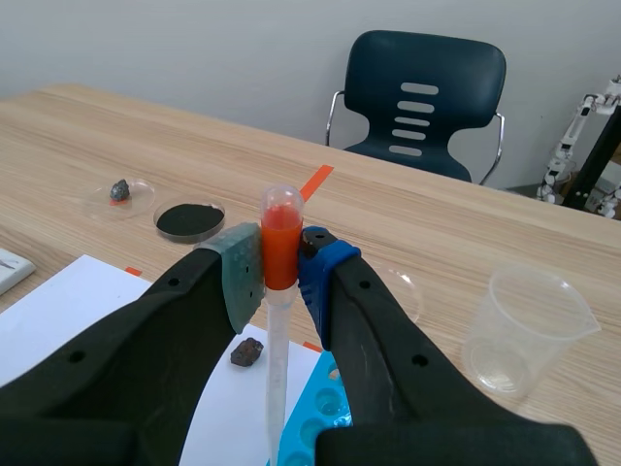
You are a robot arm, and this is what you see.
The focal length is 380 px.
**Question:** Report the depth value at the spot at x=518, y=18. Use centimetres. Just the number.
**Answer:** 129.1

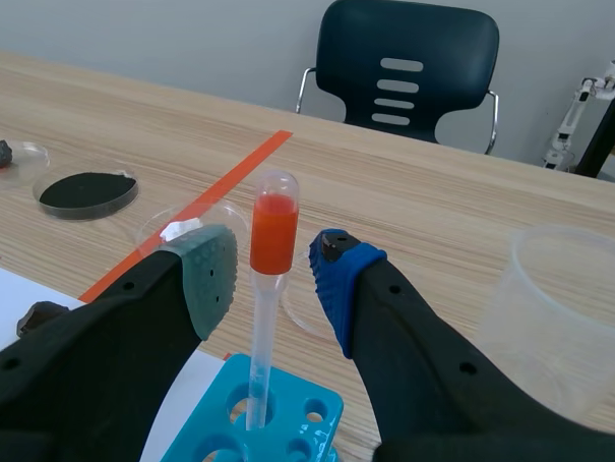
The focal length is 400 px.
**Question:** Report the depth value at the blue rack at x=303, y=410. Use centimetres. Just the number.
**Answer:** 14.9

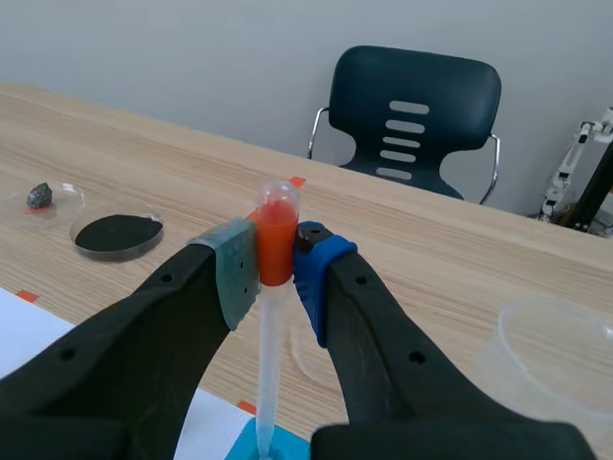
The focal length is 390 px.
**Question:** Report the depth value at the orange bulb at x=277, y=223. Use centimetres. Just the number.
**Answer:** 11.5

